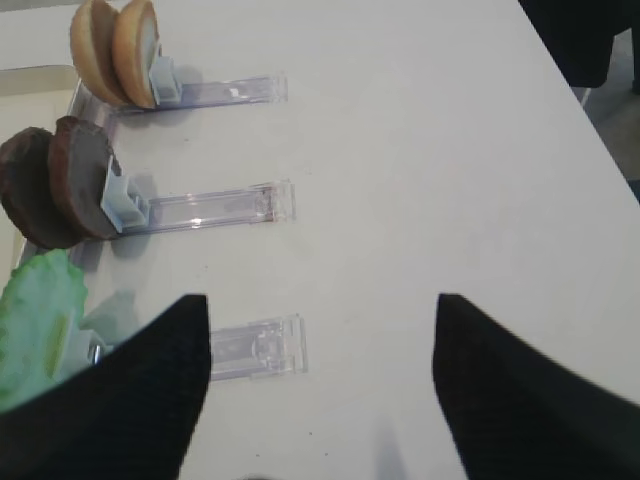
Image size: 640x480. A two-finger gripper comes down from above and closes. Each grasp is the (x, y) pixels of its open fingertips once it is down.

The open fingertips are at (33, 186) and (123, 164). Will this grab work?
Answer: Yes

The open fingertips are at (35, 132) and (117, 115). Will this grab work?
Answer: No

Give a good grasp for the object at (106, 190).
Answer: [[42, 172], [119, 156]]

